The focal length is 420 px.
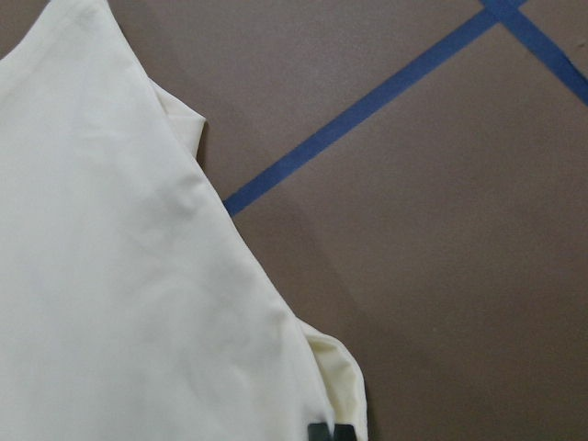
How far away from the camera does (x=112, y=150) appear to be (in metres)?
0.23

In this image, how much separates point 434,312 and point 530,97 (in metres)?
0.10

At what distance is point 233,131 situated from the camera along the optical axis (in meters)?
0.22

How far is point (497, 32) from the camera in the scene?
199mm

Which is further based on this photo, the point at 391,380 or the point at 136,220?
the point at 136,220

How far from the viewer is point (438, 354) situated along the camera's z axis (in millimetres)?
177

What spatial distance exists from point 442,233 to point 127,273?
0.494ft

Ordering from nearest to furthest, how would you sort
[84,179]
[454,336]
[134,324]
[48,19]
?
1. [454,336]
2. [134,324]
3. [84,179]
4. [48,19]

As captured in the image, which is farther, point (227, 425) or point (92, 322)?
point (92, 322)

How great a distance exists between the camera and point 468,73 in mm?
199

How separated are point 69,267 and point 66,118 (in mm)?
88

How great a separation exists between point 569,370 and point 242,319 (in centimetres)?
13.4

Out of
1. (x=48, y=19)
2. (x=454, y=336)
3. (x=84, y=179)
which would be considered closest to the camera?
(x=454, y=336)

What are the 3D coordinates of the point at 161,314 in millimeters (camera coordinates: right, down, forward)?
(-64, 45, 202)

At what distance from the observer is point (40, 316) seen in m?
0.22

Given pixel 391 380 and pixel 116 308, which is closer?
pixel 391 380

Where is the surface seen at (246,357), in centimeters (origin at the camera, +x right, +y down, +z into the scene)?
(-2.2, 6.2, 18.9)

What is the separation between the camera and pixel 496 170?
187mm

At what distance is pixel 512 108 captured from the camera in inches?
7.50

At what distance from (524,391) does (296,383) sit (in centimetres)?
9.0

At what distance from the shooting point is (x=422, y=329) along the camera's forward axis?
0.592ft

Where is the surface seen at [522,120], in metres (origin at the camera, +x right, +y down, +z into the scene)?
(0.101, -0.044, 0.188)

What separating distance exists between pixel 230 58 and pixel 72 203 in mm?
117
